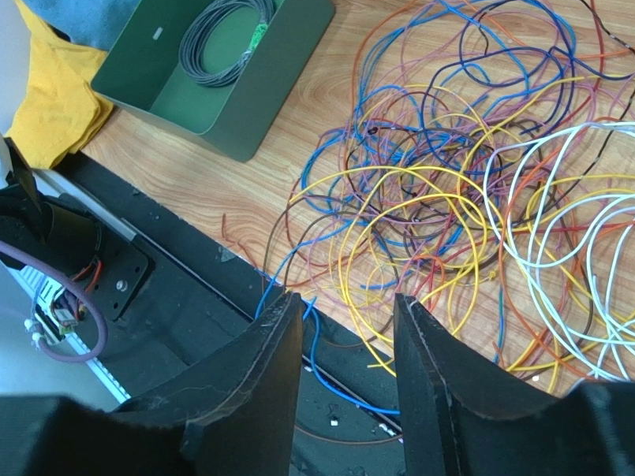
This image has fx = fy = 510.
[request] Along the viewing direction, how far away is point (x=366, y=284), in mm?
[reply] Estimated at 374 millimetres.
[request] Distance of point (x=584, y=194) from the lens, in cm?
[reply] 31.5 centimetres or so.
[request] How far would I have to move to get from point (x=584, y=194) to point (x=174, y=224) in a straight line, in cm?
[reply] That's roughly 37.6 centimetres.
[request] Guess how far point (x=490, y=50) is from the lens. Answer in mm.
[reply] The camera is 388 millimetres from point (x=490, y=50).
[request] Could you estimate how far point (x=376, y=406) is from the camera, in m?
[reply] Around 0.341 metres.
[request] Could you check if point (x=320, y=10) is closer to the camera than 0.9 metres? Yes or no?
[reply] yes
